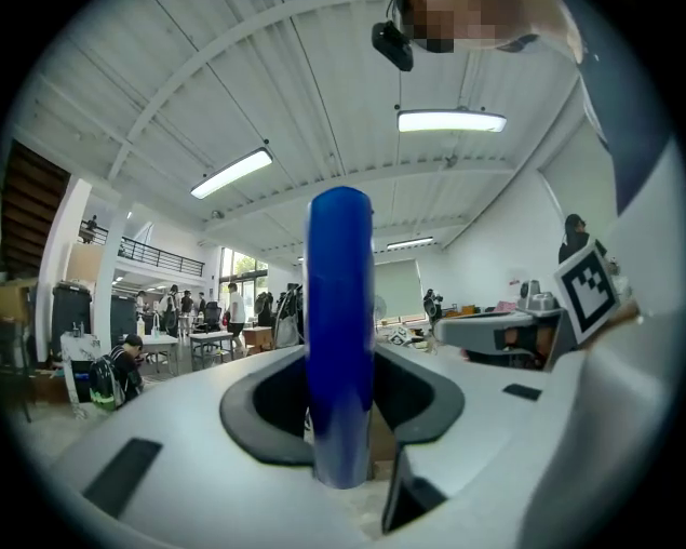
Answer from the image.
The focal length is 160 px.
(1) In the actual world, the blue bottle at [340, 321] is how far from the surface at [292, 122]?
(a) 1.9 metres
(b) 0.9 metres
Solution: a
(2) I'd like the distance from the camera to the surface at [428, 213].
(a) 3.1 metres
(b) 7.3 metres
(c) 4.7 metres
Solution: a
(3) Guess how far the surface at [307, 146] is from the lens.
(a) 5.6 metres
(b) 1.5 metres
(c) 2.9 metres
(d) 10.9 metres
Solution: b
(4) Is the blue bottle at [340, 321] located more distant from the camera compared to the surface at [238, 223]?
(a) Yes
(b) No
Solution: b
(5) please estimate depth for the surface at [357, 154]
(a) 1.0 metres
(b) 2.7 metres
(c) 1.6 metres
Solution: c
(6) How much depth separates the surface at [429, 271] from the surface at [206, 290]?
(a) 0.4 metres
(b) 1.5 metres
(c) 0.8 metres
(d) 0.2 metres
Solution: c
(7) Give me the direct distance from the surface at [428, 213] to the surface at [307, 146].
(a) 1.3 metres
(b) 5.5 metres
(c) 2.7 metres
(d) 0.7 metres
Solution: c
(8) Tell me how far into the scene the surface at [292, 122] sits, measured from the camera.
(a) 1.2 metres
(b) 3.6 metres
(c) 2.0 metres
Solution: a
